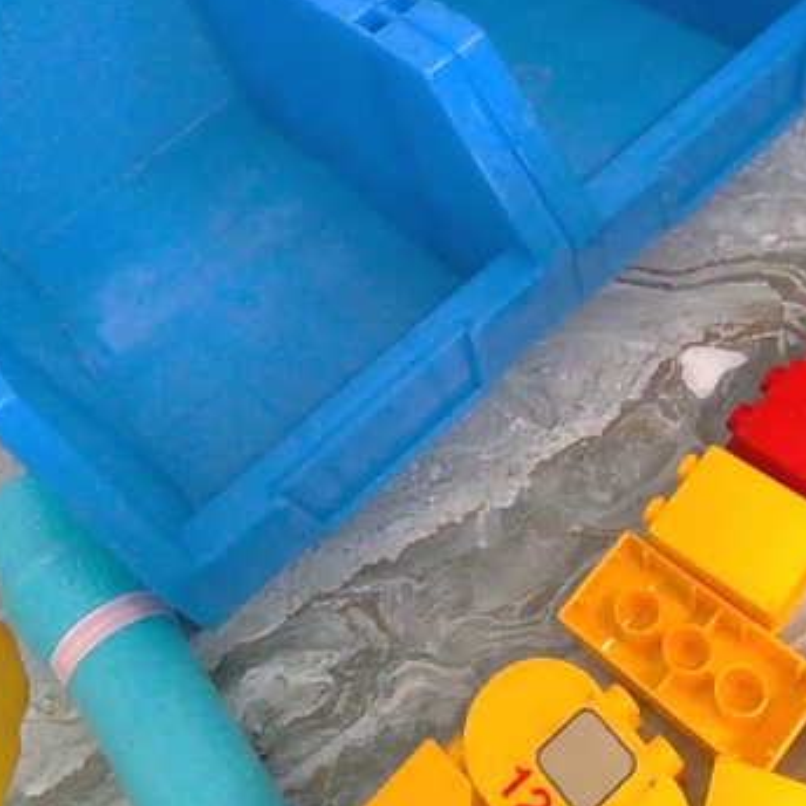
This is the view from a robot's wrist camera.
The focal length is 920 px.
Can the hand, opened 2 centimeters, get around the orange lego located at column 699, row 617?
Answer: nope
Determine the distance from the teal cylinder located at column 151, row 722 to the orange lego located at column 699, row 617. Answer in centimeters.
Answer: 15.0 centimeters
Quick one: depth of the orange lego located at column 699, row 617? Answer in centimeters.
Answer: 24.8 centimeters
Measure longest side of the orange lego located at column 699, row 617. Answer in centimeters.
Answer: 6.5 centimeters
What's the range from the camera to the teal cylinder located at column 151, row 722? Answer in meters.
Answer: 0.245 meters
